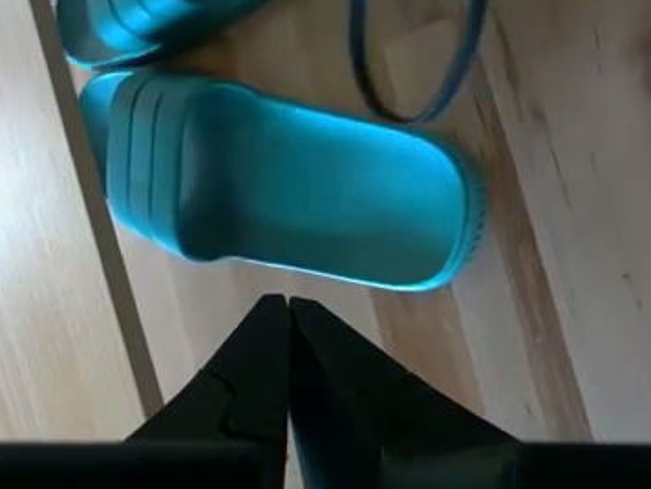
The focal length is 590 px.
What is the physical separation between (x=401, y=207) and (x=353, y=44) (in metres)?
0.09

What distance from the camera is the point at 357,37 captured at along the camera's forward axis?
12.34 inches

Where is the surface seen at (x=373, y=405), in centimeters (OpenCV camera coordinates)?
(0.5, 1.8, 6.7)

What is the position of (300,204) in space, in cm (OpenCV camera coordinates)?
(-1.5, -2.3, 33.2)

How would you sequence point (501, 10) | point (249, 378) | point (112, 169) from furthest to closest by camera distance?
1. point (112, 169)
2. point (501, 10)
3. point (249, 378)

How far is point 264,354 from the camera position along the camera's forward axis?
7.9cm

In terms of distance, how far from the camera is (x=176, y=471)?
3.4cm

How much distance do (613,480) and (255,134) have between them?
30.7 cm

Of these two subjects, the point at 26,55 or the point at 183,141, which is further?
the point at 183,141

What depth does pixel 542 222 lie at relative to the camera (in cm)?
28.9

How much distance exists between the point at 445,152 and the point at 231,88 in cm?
12.1

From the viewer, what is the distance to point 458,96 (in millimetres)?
297

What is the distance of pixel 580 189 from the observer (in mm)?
280

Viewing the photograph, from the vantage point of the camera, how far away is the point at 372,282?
31.7cm

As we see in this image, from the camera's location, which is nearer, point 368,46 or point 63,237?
point 63,237

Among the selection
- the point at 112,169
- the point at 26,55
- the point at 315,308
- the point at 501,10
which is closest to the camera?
the point at 315,308

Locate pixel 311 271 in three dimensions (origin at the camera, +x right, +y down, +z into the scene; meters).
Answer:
(-0.009, 0.015, 0.329)

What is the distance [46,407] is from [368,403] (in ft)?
0.70

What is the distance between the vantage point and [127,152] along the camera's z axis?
1.052 feet

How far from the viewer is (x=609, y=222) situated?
277 mm

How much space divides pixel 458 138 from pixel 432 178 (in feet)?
0.07

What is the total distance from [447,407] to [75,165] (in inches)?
7.42
